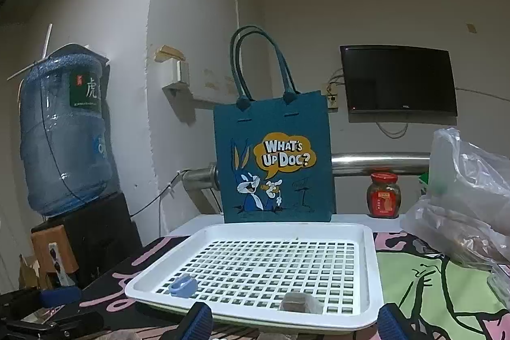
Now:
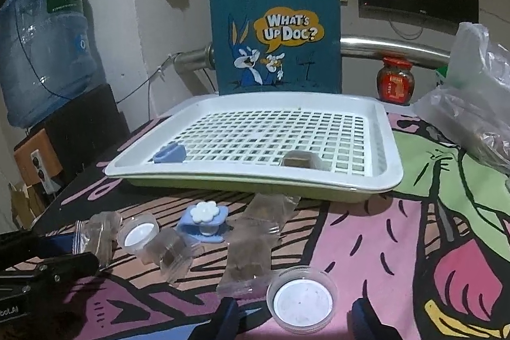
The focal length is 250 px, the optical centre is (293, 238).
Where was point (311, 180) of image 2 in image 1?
[306, 323]
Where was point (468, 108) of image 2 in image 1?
[449, 215]
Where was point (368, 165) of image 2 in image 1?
[357, 298]
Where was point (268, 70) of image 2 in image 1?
[268, 196]
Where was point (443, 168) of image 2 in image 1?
[425, 285]
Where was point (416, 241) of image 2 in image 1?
out of view
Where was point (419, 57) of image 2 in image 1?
[404, 166]
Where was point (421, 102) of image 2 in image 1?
[406, 216]
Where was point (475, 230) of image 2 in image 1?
[453, 339]
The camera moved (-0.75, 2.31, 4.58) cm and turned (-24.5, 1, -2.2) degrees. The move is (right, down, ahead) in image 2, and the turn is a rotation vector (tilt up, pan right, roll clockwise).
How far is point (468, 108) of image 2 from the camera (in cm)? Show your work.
Same point in image 1: (449, 215)
Lens distortion: too large to triangulate
Depth ~ 26.5 cm
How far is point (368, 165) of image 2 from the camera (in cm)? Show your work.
Same point in image 1: (357, 298)
Lens distortion: too large to triangulate
Depth ~ 23.2 cm
